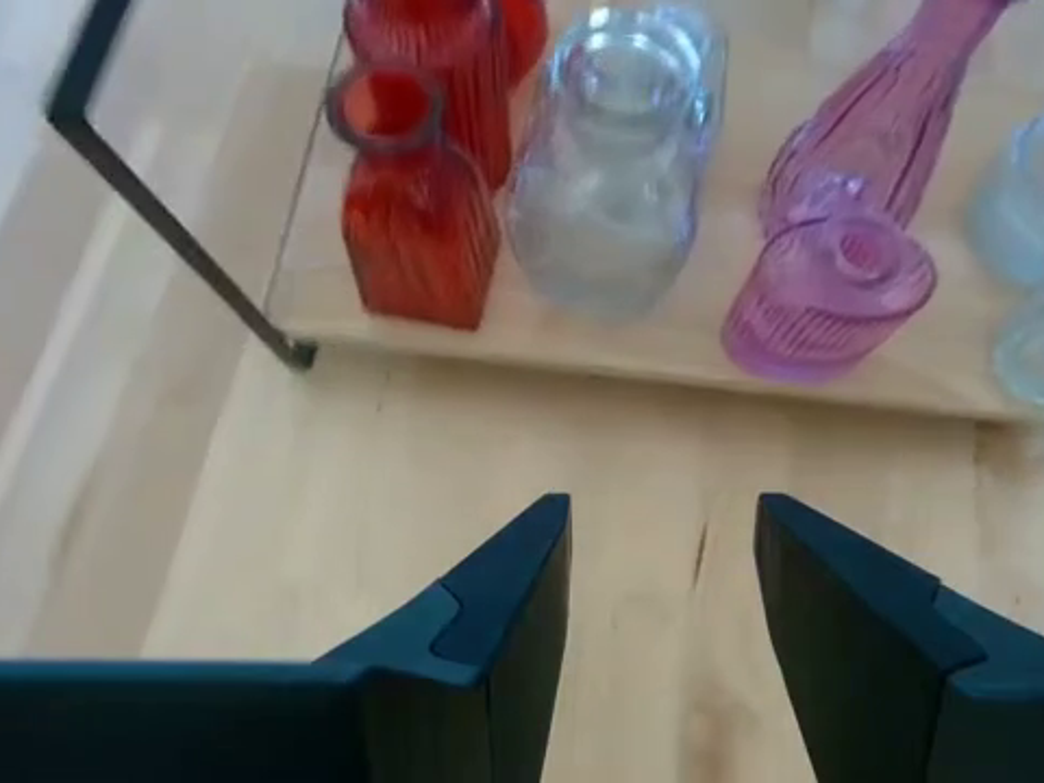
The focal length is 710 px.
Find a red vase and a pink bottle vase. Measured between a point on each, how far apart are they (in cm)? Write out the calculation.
Red vase: pixel (423, 238), depth ≈ 26.2 cm
Pink bottle vase: pixel (866, 144), depth ≈ 28.0 cm
Gap across the image ≈ 17.8 cm
Depth gap = 28.0 − 26.2 = 1.8 cm
Total distance = √(gap across the image² + depth gap²) = √(17.8² + 1.8²) = 17.9 cm
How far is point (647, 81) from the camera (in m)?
0.213
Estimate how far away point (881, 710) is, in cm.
6.8
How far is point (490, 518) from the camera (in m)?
0.335
